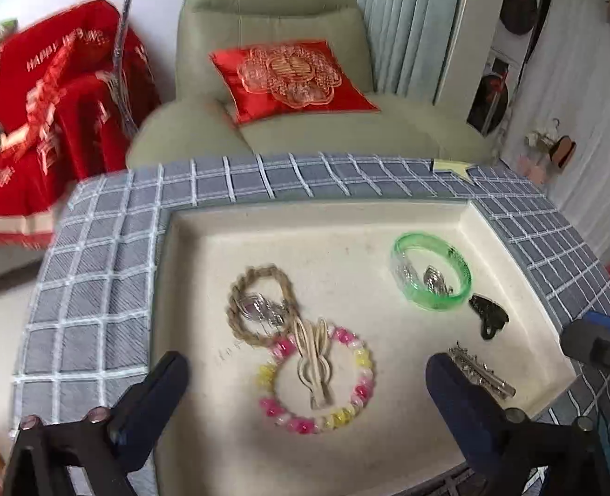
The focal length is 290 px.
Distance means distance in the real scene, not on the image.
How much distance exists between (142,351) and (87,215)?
179 mm

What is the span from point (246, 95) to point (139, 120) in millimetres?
518

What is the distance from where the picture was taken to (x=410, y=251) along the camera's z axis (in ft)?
0.800

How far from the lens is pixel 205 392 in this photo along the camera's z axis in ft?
0.469

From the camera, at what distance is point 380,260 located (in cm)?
23.1

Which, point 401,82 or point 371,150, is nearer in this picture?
point 371,150

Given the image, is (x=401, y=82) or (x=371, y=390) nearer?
(x=371, y=390)

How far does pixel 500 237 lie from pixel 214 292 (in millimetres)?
259

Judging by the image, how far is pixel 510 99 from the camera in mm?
1519

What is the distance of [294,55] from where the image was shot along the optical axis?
2.476ft

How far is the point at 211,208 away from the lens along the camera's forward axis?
215 millimetres

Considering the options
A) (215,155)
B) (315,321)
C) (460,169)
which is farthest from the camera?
(215,155)

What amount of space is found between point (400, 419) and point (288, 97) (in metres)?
0.751

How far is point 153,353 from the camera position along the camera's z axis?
0.420ft

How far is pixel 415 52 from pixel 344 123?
61.1 centimetres

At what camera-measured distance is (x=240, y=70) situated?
2.365 ft

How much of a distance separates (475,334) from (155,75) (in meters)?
1.552

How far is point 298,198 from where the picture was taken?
0.232m

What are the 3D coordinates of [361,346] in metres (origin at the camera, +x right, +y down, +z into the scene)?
(0.036, 0.062, 0.173)

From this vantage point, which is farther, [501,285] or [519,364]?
[501,285]

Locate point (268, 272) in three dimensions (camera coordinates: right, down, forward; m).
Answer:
(-0.026, 0.018, 0.205)

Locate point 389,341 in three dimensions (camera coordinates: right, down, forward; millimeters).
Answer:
(57, 62, 178)

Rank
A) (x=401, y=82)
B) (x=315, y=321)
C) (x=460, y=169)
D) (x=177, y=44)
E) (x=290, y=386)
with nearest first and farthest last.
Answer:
(x=290, y=386) < (x=315, y=321) < (x=460, y=169) < (x=177, y=44) < (x=401, y=82)
